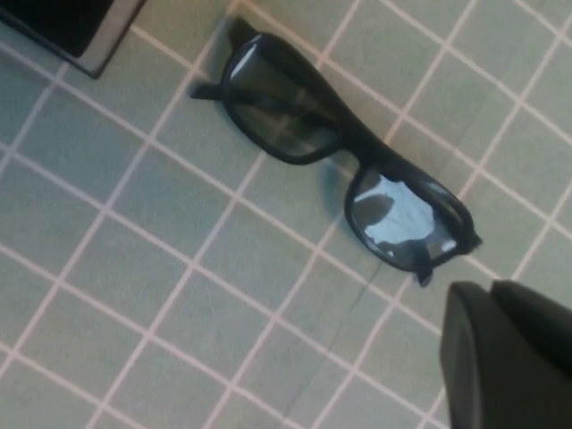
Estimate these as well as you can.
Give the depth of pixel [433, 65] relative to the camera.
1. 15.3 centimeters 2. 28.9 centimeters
2
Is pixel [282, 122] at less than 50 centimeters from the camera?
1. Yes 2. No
1
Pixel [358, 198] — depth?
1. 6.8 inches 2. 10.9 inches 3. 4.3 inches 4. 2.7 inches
2
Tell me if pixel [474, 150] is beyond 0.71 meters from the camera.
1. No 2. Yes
1
